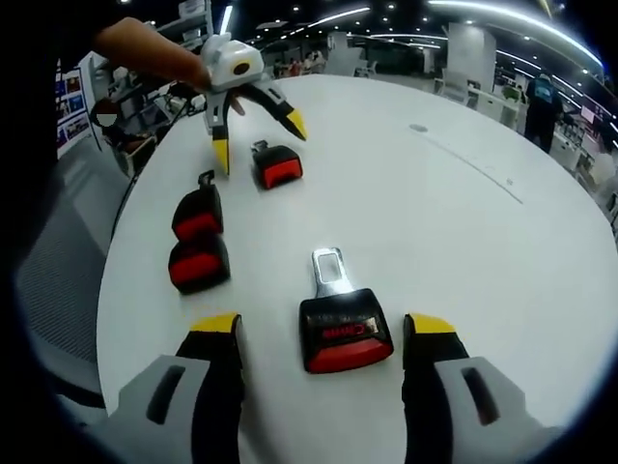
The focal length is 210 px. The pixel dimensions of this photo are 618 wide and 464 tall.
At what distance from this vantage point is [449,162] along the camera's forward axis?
26.3cm

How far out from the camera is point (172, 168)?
340 mm

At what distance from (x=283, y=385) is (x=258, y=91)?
327 millimetres

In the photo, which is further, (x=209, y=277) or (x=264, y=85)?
(x=264, y=85)

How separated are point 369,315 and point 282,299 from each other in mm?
67

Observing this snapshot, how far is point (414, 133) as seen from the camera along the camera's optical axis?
0.34m

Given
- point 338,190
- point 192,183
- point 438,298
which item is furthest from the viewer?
point 192,183

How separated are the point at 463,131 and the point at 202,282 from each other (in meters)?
0.59

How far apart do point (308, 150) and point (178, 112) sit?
99.0 centimetres

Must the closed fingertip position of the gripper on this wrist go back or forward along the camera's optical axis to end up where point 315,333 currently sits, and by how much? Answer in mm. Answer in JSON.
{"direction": "back", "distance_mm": 28}

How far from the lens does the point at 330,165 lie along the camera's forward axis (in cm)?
26.4

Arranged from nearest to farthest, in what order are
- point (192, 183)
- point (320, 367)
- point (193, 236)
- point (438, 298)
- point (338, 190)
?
point (320, 367)
point (438, 298)
point (193, 236)
point (338, 190)
point (192, 183)

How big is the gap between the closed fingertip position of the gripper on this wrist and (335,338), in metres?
0.03

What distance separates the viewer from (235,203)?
22.6 centimetres

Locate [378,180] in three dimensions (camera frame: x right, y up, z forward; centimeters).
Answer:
(7.5, 5.8, 23.4)

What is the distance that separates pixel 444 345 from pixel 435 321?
0.02 m

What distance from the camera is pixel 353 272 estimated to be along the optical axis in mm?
152

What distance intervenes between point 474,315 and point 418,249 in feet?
0.25

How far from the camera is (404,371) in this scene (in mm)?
96

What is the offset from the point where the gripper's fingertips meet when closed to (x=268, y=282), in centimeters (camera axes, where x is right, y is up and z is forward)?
(-4.0, 2.0, 2.6)

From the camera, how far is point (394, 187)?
0.22 m

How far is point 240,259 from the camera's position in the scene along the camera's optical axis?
0.555ft

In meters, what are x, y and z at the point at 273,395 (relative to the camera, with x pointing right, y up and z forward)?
(-0.026, -0.102, 0.093)

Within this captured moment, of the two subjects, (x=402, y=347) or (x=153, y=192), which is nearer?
(x=402, y=347)

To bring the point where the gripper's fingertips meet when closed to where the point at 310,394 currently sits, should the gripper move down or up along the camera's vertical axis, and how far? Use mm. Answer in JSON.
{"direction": "down", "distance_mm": 38}

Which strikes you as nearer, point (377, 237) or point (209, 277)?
point (209, 277)

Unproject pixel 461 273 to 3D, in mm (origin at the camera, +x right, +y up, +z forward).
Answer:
(122, -37, 138)
